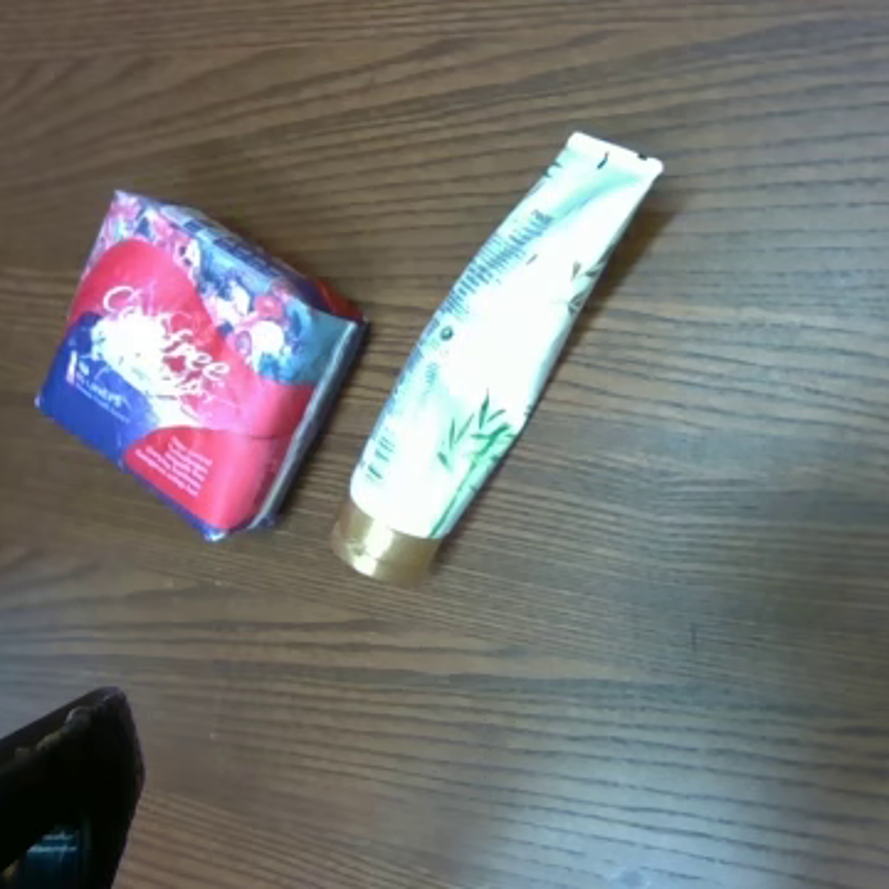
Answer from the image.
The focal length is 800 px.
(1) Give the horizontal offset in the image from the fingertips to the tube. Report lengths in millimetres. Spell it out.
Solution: left fourteen millimetres
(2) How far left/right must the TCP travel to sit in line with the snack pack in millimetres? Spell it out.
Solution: left one hundred forty millimetres
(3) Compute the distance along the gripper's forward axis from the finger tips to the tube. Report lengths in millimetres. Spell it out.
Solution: two hundred forty-seven millimetres
